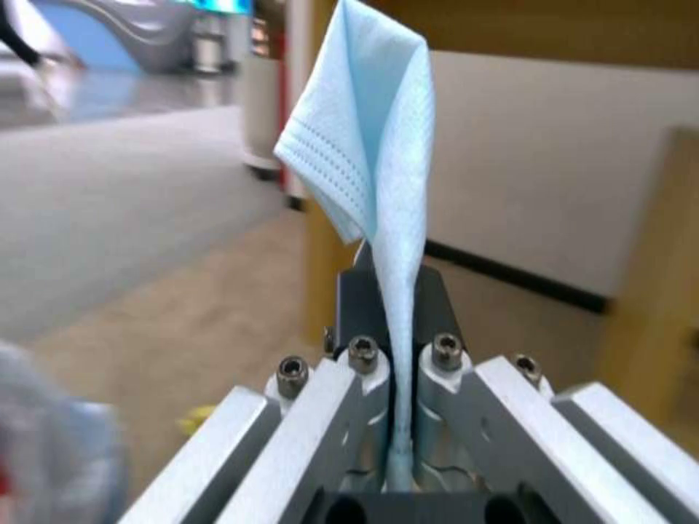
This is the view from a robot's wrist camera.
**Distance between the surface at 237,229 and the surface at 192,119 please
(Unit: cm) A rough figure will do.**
approximately 210 centimeters

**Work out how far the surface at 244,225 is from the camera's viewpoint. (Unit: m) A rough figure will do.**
approximately 1.47 meters

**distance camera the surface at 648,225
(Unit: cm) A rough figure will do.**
approximately 73 centimeters

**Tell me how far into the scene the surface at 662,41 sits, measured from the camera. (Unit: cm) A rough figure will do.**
approximately 68 centimeters

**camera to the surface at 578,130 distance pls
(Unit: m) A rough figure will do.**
approximately 1.04 meters

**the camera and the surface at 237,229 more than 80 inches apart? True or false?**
false

